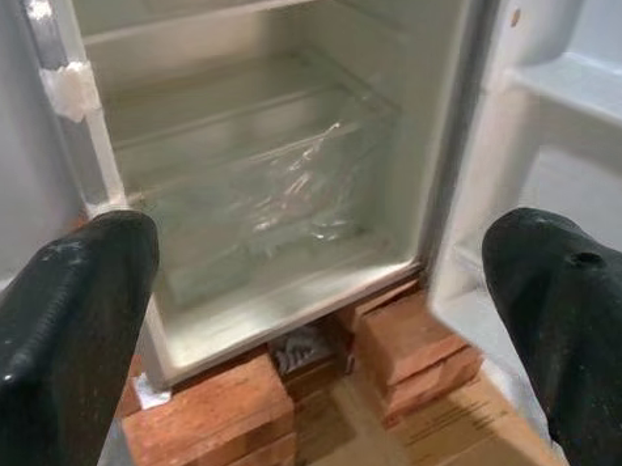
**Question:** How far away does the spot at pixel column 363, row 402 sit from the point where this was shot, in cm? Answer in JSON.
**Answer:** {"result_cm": 94.8}

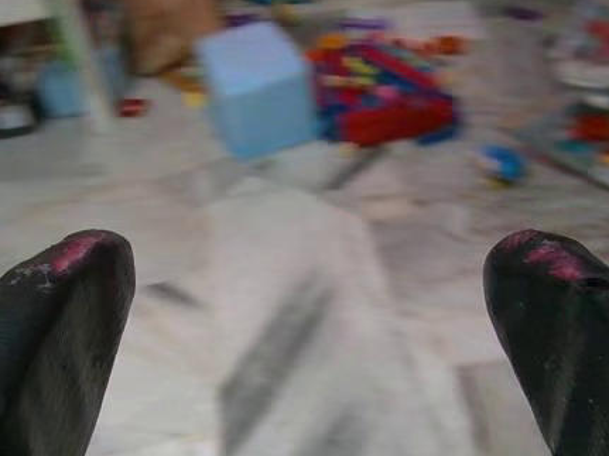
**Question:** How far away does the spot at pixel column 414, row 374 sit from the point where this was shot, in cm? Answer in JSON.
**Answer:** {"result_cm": 93.0}

